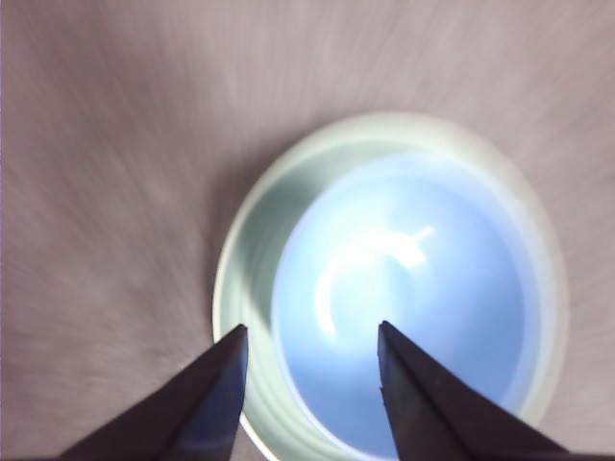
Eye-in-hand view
> Does the TCP fall short of the bowl at column 404, row 308 after 0.2 m along its heading? Reply YES or NO.
NO
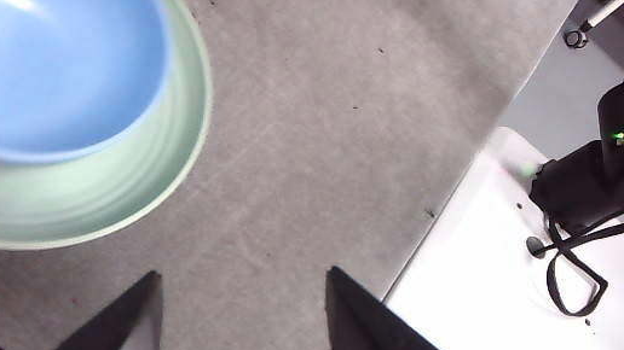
> Does the TCP fall short of the bowl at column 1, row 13 after 0.14 m along its heading? Reply YES or NO.
YES
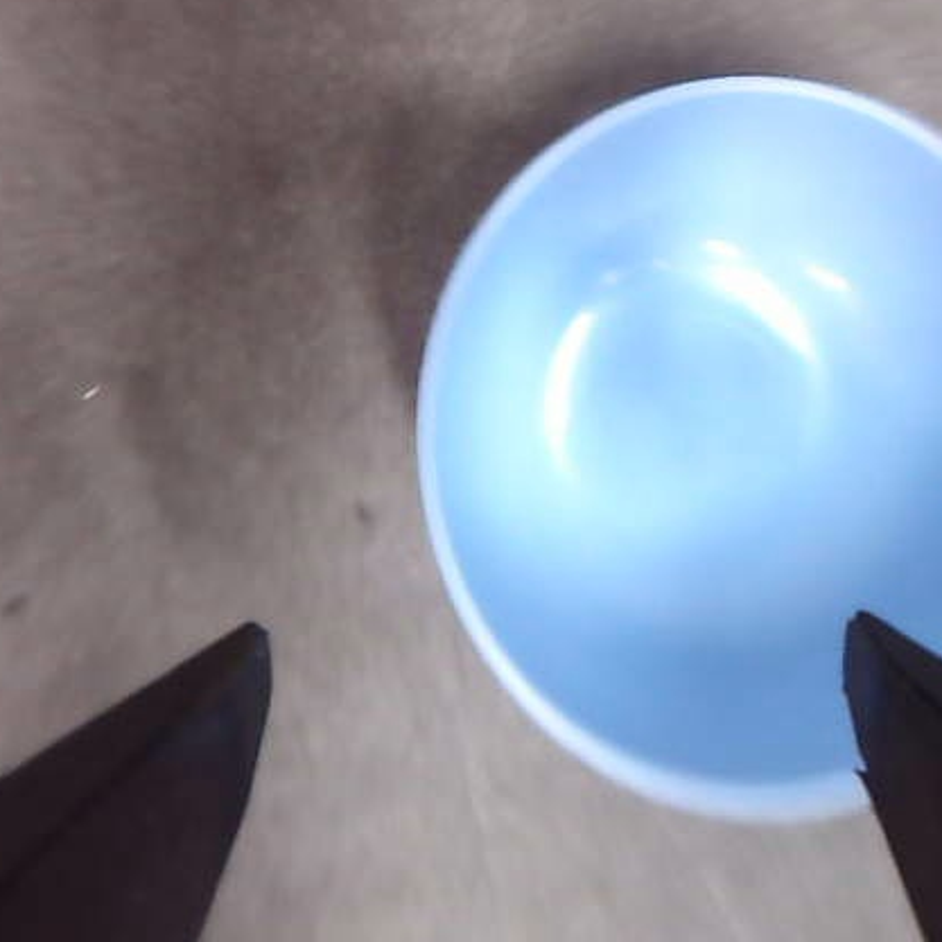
> Does the TCP fall short of the blue bowl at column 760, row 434 after 0.2 m along its heading? Reply YES or NO.
NO
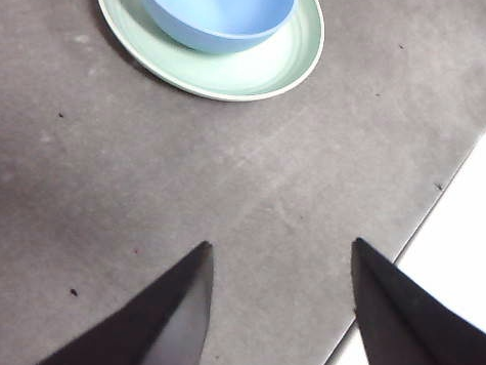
> Does the TCP fall short of the plate at column 257, row 75 after 0.54 m along its heading? Reply YES or NO.
NO
